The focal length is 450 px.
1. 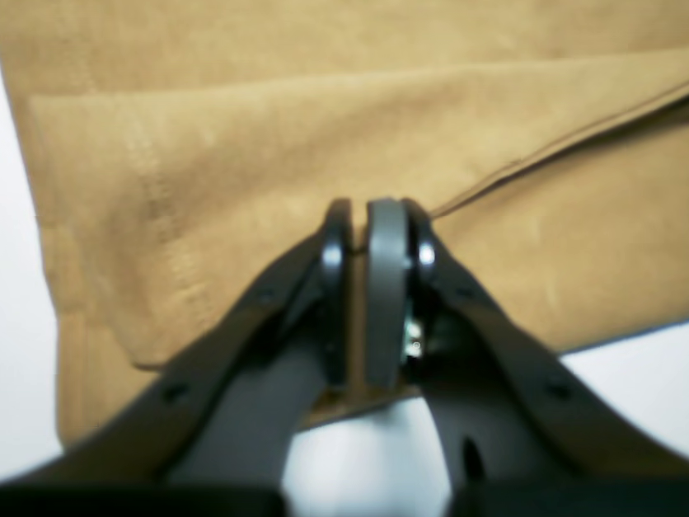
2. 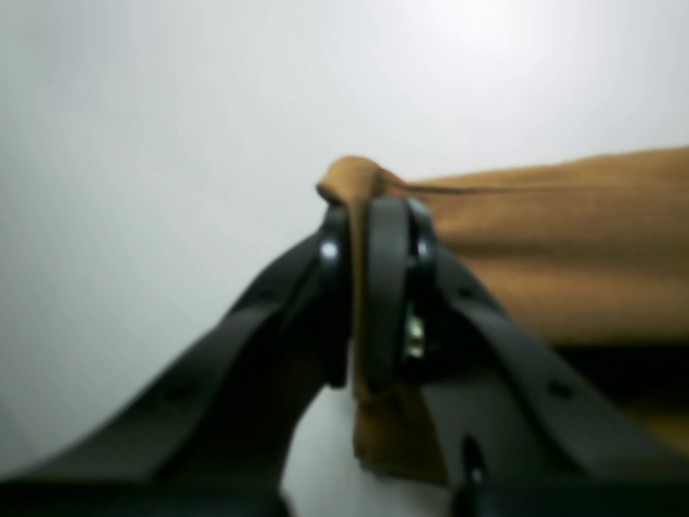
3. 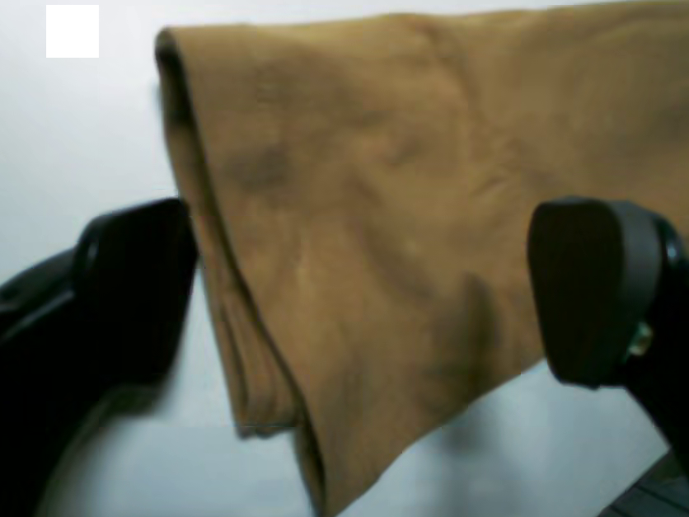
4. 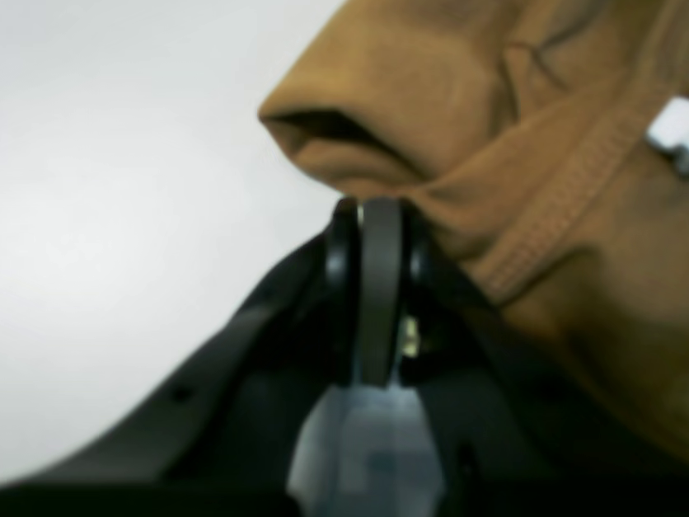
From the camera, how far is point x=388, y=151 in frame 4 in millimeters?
Somewhere near 123 mm.

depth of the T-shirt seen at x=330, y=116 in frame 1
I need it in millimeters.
Approximately 136 mm.

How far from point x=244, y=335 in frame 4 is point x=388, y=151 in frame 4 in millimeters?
Just about 69 mm.

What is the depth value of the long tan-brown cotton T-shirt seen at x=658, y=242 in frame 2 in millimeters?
Its depth is about 131 mm.

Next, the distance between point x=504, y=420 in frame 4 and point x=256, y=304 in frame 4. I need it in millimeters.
The distance is about 47 mm.

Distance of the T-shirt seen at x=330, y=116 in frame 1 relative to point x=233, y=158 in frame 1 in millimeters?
About 32 mm.

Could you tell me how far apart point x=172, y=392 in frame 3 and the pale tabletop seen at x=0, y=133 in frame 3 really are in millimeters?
Roughly 70 mm in a straight line.

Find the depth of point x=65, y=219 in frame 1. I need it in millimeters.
Estimated at 127 mm.

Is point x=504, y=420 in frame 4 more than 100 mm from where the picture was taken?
No.

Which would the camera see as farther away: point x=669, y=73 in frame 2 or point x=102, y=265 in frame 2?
I think point x=102, y=265 in frame 2.

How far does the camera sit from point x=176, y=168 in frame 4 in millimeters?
It's 136 mm away.

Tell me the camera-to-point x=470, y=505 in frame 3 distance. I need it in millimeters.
Its depth is about 160 mm.

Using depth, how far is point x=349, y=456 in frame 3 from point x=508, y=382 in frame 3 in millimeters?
Looks like 65 mm.

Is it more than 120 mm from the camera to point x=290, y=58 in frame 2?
Yes.

